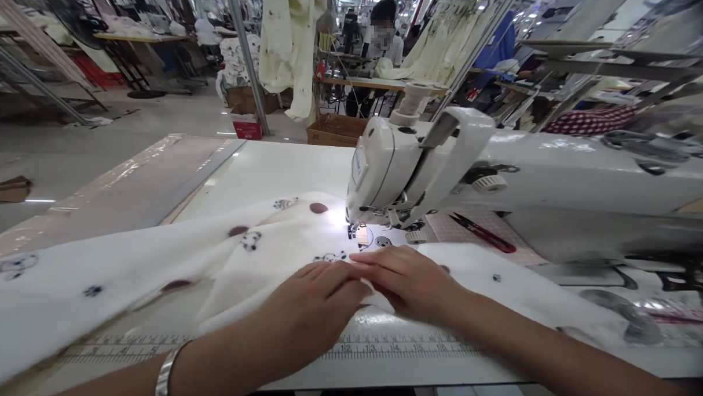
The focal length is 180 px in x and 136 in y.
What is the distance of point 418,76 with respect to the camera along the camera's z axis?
1652 millimetres

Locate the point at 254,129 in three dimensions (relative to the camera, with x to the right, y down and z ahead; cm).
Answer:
(-93.4, -86.0, 165.2)

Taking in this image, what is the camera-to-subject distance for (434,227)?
326 millimetres

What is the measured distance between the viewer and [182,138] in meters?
0.420

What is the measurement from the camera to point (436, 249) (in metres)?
0.296

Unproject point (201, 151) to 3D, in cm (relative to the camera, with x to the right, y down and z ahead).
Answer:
(-35.1, -14.4, 39.3)

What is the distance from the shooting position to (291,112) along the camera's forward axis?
82.1 centimetres

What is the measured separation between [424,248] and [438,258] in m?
0.026

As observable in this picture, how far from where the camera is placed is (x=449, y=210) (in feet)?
1.157

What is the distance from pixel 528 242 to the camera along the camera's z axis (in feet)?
1.025

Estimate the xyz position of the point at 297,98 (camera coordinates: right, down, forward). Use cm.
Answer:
(-24.3, -58.5, 79.1)

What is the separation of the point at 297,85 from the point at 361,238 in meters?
0.897

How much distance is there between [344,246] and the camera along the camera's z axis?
269mm

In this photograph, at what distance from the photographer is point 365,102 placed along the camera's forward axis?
1509 mm

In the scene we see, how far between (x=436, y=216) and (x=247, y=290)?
12.35 inches
